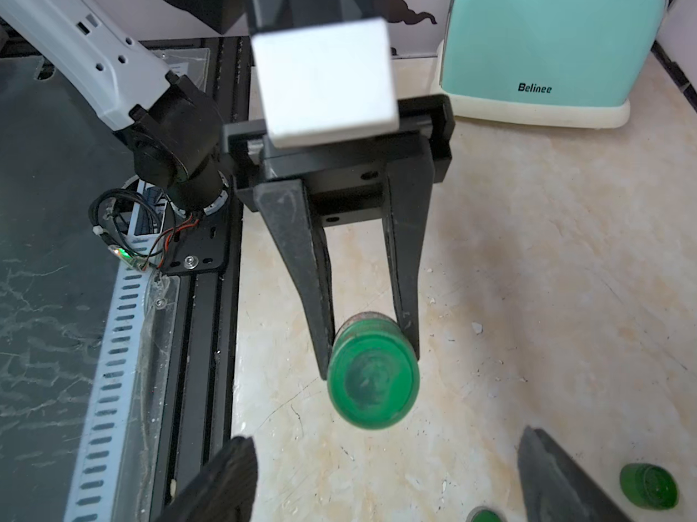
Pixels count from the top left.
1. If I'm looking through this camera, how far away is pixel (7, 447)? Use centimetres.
38.2 cm
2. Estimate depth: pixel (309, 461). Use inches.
14.2 in
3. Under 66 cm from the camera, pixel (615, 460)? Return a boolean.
True
